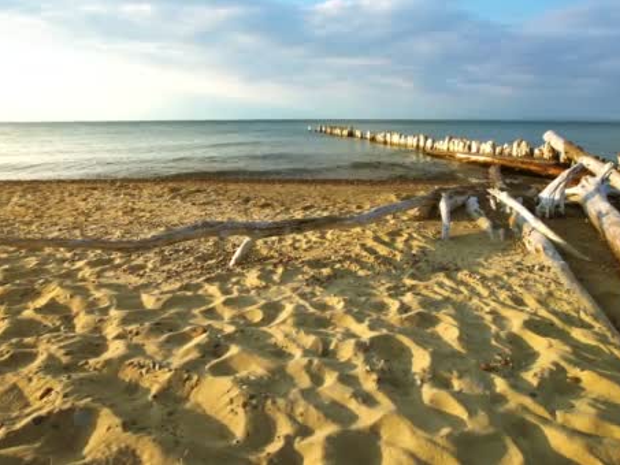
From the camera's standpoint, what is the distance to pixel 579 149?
9.82 meters

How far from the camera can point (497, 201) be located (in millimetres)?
7235

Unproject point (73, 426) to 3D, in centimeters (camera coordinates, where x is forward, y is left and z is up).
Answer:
(244, 136, -112)

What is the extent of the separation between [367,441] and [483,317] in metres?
1.88

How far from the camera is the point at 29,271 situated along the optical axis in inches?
202

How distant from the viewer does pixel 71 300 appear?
4.22 metres

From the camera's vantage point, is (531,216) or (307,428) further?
(531,216)

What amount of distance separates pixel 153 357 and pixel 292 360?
3.42 feet

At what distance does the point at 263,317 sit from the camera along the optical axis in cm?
375

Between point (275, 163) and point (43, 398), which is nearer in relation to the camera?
point (43, 398)

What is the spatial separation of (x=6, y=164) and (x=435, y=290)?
22.0m

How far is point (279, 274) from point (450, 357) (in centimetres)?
240

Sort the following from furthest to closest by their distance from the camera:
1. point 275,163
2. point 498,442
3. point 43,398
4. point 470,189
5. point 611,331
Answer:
point 275,163, point 470,189, point 611,331, point 43,398, point 498,442

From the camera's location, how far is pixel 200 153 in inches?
948

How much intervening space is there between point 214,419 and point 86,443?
663mm

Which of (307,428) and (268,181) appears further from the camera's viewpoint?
(268,181)

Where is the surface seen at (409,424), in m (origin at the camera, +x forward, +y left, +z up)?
(2.26, -0.58, -1.12)

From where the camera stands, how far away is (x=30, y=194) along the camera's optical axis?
36.3 ft

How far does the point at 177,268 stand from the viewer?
16.7 ft

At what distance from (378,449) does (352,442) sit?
5.9 inches

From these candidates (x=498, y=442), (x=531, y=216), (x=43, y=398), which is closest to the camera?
(x=498, y=442)

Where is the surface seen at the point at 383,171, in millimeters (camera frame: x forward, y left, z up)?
(15921, -3034, 2474)

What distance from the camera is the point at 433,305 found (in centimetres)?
381
